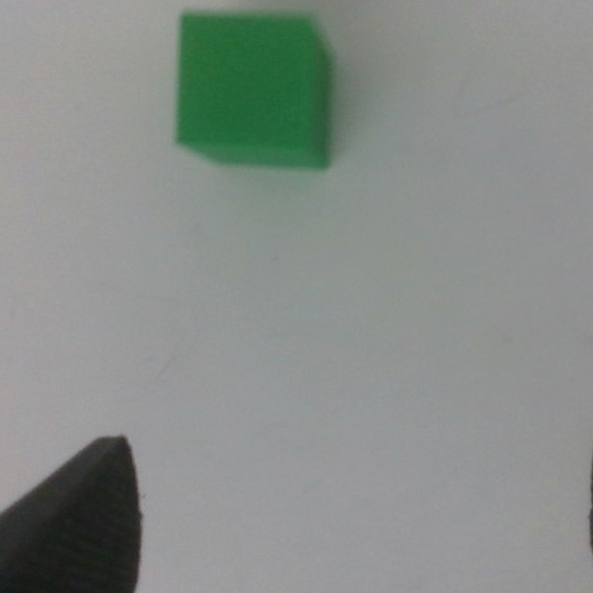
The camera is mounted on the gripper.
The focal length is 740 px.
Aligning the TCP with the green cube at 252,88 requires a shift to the left.
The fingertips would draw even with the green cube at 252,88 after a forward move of 178 mm.
